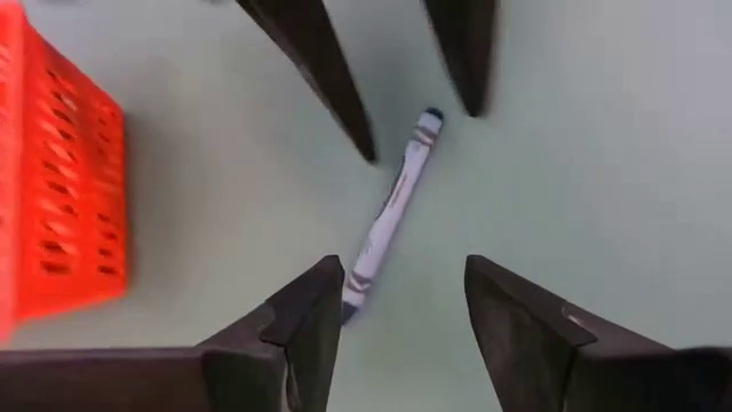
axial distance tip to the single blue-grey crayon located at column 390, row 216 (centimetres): 4
